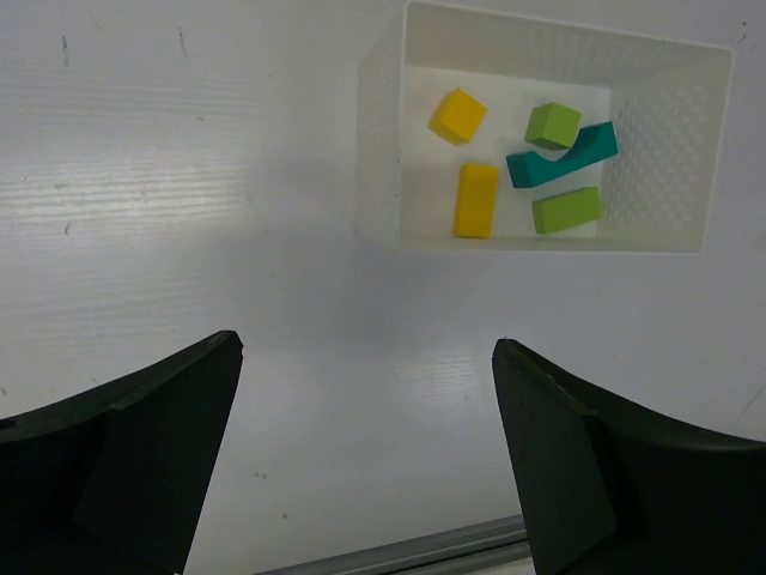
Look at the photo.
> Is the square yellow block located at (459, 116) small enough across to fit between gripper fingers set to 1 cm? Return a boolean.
False
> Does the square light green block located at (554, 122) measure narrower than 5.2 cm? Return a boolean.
True
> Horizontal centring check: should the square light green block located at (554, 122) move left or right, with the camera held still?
left
